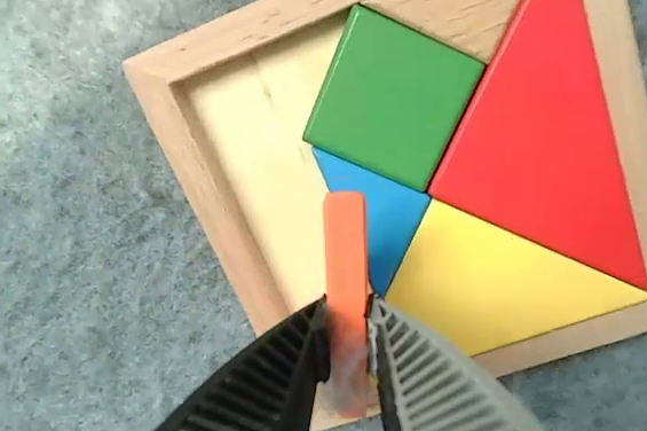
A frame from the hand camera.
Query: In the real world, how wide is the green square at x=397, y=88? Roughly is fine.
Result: 34 mm
